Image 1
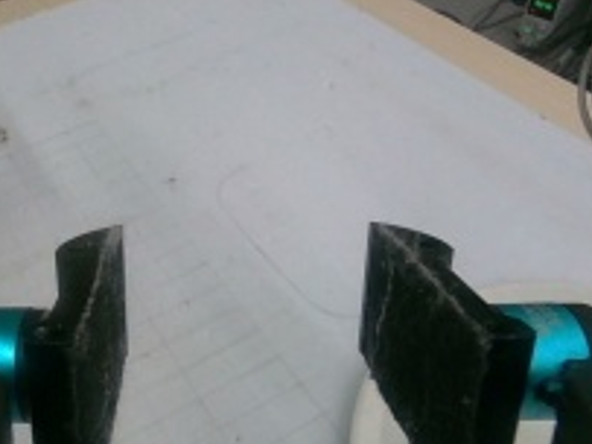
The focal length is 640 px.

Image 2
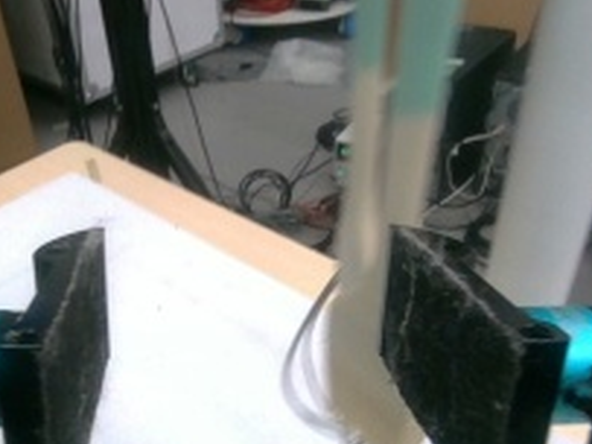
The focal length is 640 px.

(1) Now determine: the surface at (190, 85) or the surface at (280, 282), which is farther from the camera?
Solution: The surface at (190, 85)
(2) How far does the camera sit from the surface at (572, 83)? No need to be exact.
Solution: 136 mm
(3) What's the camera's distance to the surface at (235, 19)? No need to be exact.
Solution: 2839 mm
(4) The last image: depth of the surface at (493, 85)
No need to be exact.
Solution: 1753 mm
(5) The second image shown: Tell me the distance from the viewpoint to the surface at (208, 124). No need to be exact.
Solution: 2321 mm
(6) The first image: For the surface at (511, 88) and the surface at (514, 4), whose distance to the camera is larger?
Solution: The surface at (514, 4)
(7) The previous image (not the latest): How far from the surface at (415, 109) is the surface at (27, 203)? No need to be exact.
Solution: 286 mm
